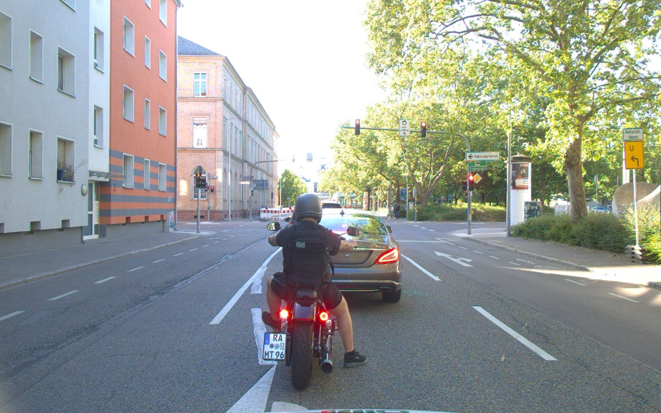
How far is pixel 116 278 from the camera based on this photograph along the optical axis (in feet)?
39.4

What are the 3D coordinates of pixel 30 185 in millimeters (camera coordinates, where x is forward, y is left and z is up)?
(15798, 8675, 471)

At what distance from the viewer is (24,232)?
51.1 feet

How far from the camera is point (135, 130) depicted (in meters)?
24.7

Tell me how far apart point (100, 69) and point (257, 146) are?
164 ft

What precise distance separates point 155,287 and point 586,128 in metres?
18.7

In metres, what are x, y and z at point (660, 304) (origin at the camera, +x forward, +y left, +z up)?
(9.22, -5.38, -1.60)

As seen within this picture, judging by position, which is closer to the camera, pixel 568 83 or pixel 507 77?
pixel 568 83

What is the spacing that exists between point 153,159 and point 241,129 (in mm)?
32898

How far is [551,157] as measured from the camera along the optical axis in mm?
21656

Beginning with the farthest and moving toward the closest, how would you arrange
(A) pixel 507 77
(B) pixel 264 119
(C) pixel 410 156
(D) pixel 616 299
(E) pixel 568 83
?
(B) pixel 264 119 → (C) pixel 410 156 → (A) pixel 507 77 → (E) pixel 568 83 → (D) pixel 616 299

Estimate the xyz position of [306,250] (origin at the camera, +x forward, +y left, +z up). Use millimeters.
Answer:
(4777, 252, -386)

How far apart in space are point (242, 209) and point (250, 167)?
20.2ft

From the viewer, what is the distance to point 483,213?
52104 millimetres

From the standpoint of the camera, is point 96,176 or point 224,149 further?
point 224,149

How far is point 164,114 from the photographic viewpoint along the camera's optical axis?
96.6 ft

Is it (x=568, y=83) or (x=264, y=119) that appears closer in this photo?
(x=568, y=83)

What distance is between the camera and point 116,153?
22387 millimetres

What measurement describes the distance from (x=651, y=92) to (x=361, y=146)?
162ft

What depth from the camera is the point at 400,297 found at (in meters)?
8.68

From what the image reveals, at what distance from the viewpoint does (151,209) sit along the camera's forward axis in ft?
88.3

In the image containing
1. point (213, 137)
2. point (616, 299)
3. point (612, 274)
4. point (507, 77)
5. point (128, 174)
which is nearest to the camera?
point (616, 299)

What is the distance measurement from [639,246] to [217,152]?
38230mm
